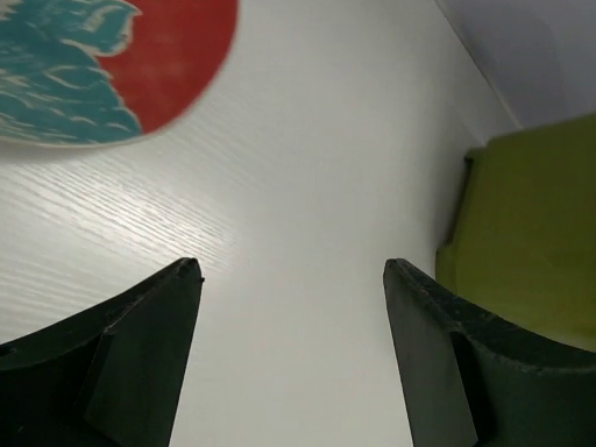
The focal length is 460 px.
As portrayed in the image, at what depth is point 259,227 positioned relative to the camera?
0.989ft

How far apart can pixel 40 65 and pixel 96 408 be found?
17.9 centimetres

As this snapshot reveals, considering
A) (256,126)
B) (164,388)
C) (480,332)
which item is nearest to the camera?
(480,332)

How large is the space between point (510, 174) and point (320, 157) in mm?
234

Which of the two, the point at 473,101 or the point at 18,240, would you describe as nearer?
the point at 18,240

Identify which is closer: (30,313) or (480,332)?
(480,332)

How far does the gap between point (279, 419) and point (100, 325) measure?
0.244m

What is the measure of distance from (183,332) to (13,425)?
72 mm

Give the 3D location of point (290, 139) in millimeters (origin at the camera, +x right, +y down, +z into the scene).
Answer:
(-5, -61, 327)

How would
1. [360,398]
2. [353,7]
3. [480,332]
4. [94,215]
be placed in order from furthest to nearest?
[353,7] > [360,398] > [94,215] > [480,332]

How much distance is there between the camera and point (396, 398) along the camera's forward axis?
0.406 m

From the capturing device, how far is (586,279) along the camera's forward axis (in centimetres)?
36.3

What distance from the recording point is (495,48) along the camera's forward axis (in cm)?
57.6

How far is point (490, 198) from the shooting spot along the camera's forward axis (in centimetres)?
46.6

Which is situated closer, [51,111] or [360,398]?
[51,111]

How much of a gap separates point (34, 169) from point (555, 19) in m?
0.565

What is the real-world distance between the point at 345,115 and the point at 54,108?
231 mm

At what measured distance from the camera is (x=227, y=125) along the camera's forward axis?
0.288 meters

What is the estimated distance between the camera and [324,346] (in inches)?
13.42

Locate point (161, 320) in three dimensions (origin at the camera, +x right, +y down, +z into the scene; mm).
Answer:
(-34, 24, 113)

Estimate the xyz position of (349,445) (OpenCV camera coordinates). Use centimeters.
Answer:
(4.1, 17.3, 35.6)

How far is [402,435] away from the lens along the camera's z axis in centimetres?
40.9

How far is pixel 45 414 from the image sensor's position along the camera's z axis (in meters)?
0.066
